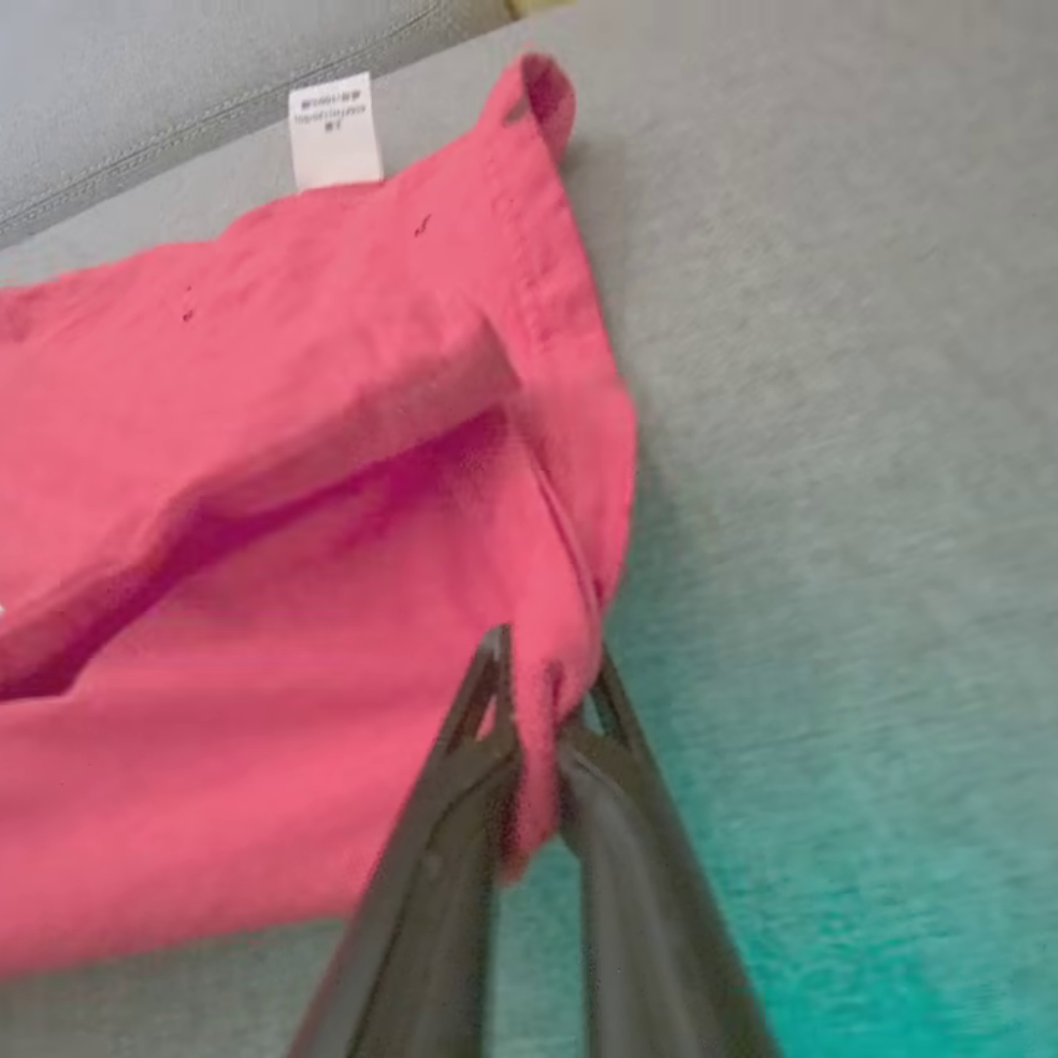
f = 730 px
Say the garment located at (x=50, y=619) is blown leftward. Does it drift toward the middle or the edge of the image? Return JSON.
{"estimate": "the edge"}
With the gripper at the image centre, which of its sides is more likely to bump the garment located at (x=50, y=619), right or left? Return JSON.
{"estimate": "left"}
